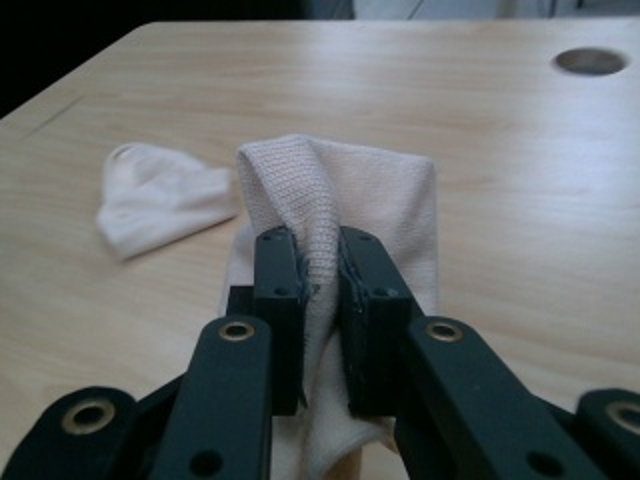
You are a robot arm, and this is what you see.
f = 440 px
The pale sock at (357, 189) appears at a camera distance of 134 mm.
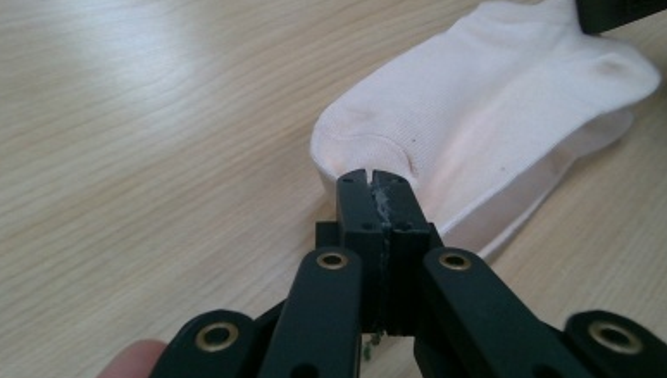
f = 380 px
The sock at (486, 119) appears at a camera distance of 156 mm.
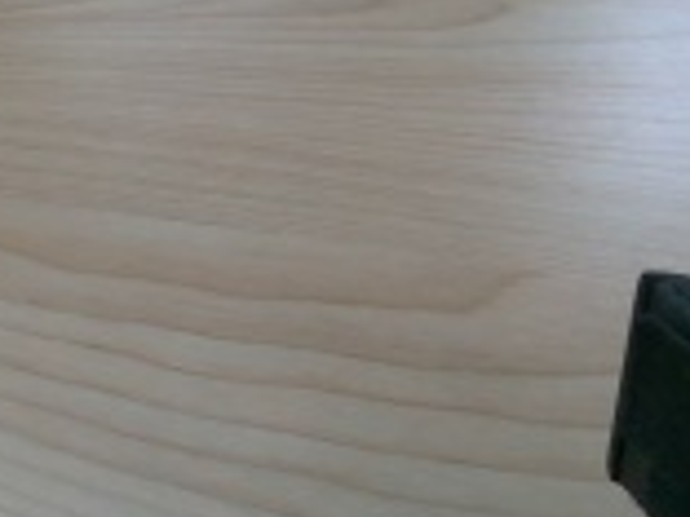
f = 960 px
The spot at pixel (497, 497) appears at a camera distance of 166 mm.
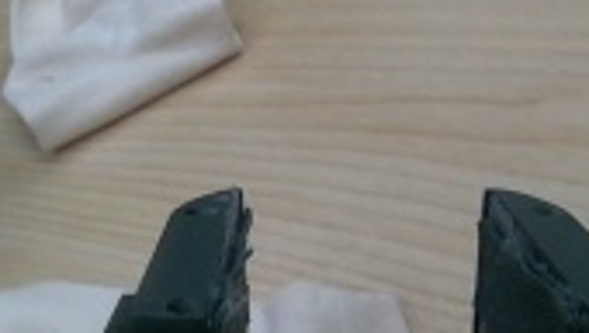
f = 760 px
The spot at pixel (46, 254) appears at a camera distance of 242 mm.
